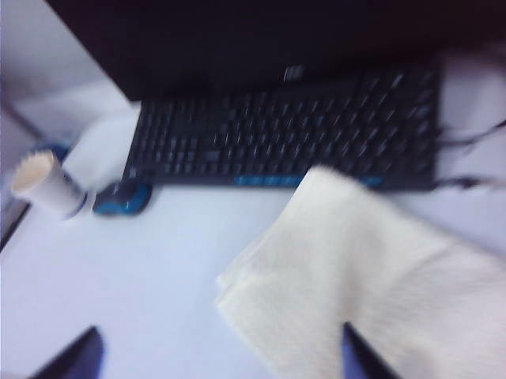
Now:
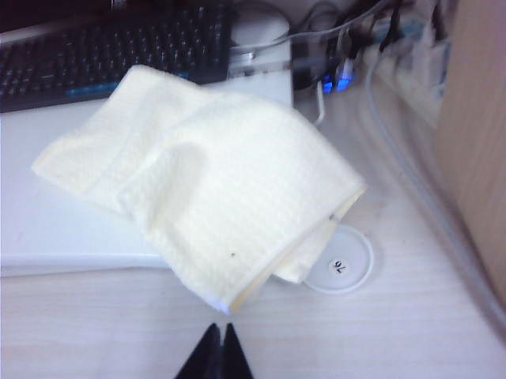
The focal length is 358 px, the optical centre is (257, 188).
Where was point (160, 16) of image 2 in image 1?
[339, 83]
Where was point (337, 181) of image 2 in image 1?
out of view
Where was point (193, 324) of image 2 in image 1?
out of view
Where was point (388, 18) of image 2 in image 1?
out of view
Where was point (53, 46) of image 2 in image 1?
[216, 113]
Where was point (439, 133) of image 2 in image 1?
out of view
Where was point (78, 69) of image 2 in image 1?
[245, 150]
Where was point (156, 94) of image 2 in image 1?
[348, 220]
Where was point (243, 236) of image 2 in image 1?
out of view
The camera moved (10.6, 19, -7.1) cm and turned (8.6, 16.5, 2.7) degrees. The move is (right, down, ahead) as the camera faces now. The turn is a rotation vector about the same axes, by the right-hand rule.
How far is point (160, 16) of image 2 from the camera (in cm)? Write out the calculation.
Match in image 1: (339, 83)
Lens distortion: small
Without the rotation = (339, 83) rotated by (-8.6, -16.5, -2.7) degrees = (230, 140)
Parallax in y = 140 - 16 = 124 px
Pixels from centre = 140 - 188 = -48 px
Depth = (focal length * move down - pixels from centre * move ahead) / parallax = (358 * 19 - (-48) * (-7.1)) / 124 = (6802 - 340.8) / 124 = 6461.2 / 124 = 52.1 cm
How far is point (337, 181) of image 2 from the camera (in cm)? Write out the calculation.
Match in image 1: out of view, so can't triangulate
Estimated depth ≈ 31.4 cm
